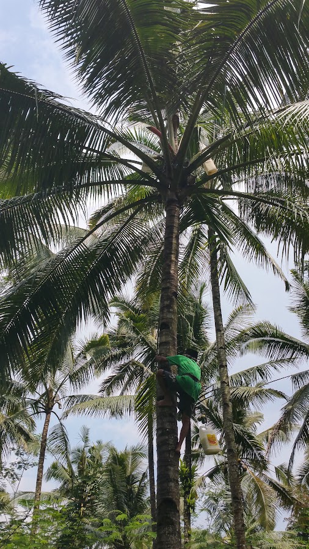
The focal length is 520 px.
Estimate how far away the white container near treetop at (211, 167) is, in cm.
627.1
